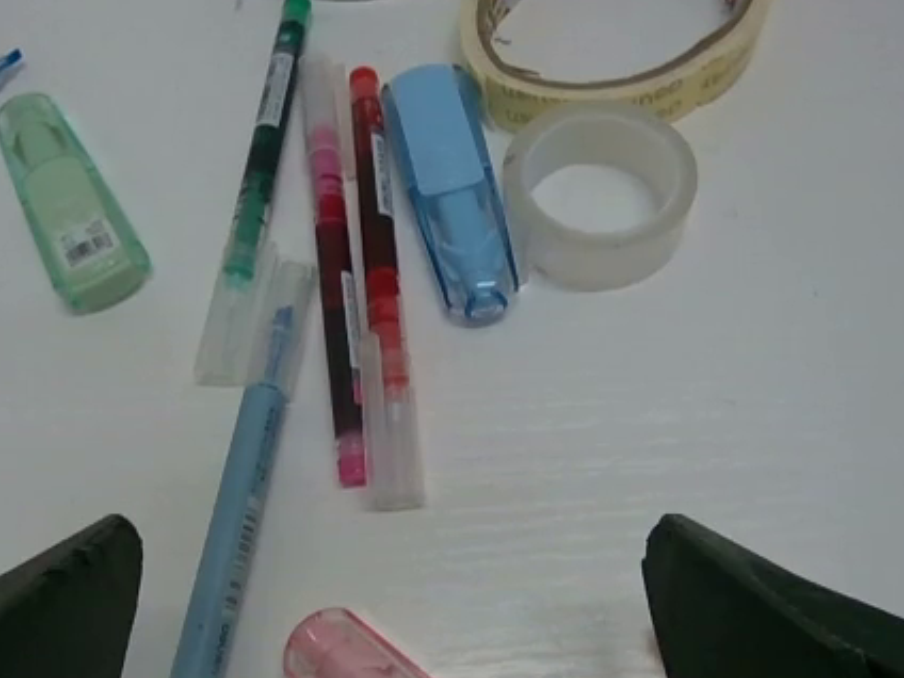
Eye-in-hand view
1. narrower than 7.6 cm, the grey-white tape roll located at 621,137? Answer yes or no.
Yes
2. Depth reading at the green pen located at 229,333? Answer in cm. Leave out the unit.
22.9
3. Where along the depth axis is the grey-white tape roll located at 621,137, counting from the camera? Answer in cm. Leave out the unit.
22.9
